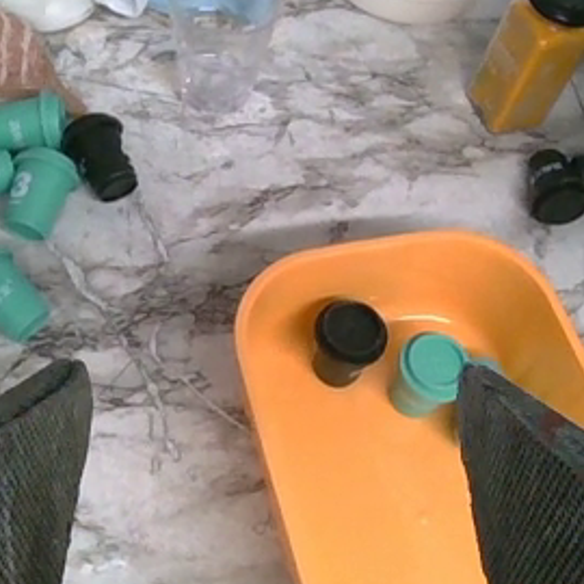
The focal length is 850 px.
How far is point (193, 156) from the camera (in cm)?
50.7
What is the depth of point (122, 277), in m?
0.455
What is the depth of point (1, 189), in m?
0.454
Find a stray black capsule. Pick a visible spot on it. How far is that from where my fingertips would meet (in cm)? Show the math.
Where the fingertips would meet: at (244, 379), depth ≈ 15.0 cm
Stray black capsule: at (104, 156), depth ≈ 46.2 cm
Ahead = object depth - fingertip depth = 46.2 - 15.0 = 31.2 cm
Right of the fingertips ≈ -8.9 cm
Down from the fingertips ≈ -8.4 cm
Distance = √(ahead² + right² + down²) = √(31.2² + (-8.9)² + (-8.4)²) = 33.5 cm
